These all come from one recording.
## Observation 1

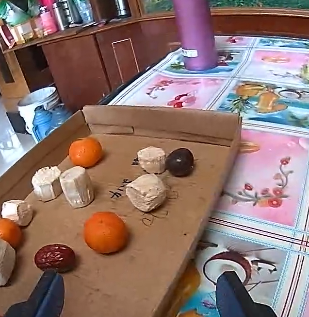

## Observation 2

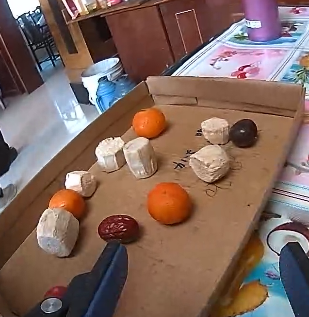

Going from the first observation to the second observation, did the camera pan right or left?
Left
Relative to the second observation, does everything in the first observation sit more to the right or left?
Left
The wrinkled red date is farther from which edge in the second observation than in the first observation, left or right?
Left
